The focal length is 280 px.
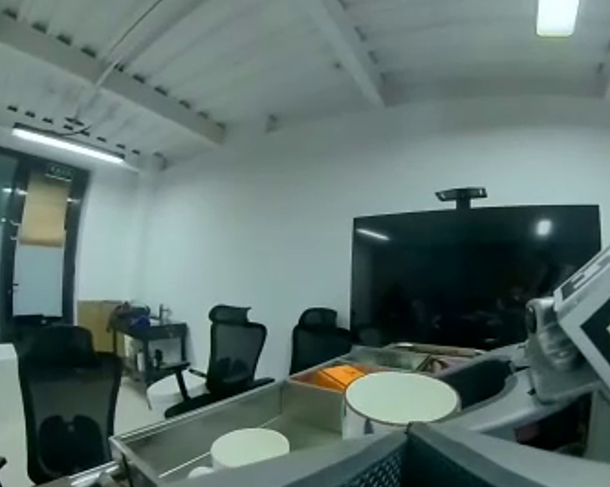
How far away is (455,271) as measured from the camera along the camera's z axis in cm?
109.8

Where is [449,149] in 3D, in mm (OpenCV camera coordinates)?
(915, -672, 1671)

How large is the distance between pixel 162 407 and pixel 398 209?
2252 millimetres

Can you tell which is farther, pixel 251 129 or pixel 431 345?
pixel 251 129

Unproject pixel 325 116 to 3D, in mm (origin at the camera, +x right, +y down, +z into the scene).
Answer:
(124, -1073, 2338)

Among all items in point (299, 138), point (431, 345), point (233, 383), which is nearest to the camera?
point (431, 345)

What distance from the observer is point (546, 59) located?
123.3cm

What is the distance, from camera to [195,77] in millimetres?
2248

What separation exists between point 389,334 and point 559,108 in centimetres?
186.2

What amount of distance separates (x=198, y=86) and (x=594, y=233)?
2915mm

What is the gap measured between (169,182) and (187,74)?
1598mm

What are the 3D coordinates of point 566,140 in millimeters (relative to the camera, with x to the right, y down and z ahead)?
(1557, -763, 1222)

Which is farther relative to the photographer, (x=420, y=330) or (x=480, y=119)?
(x=480, y=119)

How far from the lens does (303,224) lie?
7.289 feet

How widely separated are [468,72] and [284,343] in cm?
243.3

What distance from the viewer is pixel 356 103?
2182mm

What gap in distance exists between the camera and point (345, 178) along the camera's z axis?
208.5cm

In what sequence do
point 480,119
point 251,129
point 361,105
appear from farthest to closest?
point 251,129 > point 361,105 > point 480,119

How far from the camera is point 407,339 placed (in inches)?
46.96

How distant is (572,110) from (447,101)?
0.87 m

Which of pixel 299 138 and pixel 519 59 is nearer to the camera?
pixel 519 59

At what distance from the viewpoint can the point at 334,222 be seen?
206.4cm

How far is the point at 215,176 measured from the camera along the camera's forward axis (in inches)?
117.68
